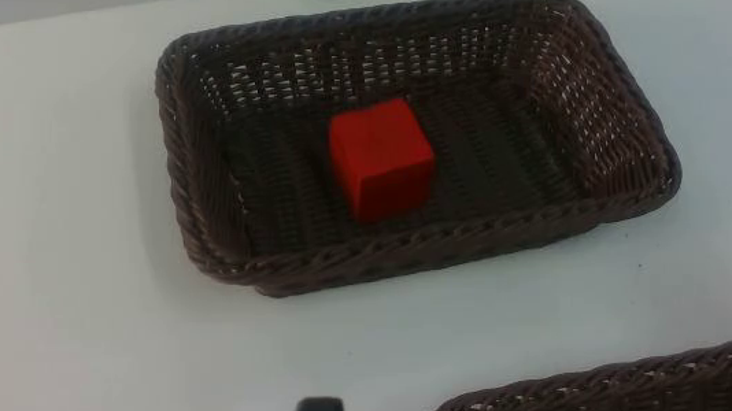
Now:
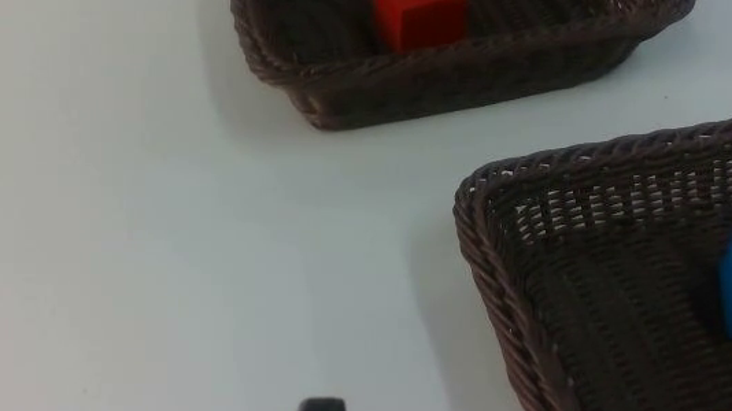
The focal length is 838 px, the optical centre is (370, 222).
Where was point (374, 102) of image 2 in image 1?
[328, 278]
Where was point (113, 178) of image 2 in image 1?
[25, 356]
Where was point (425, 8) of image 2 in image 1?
[388, 174]
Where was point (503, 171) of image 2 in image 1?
[472, 406]
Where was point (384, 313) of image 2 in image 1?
out of view
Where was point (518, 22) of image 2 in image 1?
[487, 165]
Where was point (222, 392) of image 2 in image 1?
out of view
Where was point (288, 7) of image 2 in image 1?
[233, 131]
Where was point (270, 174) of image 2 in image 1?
[208, 354]
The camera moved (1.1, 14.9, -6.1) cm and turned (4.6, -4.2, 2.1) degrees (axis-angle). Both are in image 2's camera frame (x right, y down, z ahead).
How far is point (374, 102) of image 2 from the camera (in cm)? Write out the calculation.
Same point in image 1: (328, 278)
Lens distortion: small
With the camera's turn undone = (328, 278) rotated by (-4.6, 4.2, -2.1) degrees = (393, 346)
Parallax in y = 346 - 102 = 244 px
Pixels from centre = 346 - 222 = 124 px
Depth = (focal length * move down - pixels from centre * move ahead) / parallax = (838 * 14.9 - 124 * (-6.1)) / 244 = (12486.2 - (-756.4)) / 244 = 13242.6 / 244 = 54.3 cm
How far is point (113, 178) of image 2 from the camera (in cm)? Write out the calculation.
Same point in image 1: (25, 356)
Lens distortion: small
With the camera's turn undone = (25, 356) rotated by (-4.6, 4.2, -2.1) degrees = (96, 433)
Parallax in y = 433 - 178 = 255 px
Pixels from centre = 433 - 222 = 211 px
Depth = (focal length * move down - pixels from centre * move ahead) / parallax = (838 * 14.9 - 211 * (-6.1)) / 255 = (12486.2 - (-1287.1)) / 255 = 13773.3 / 255 = 54.0 cm
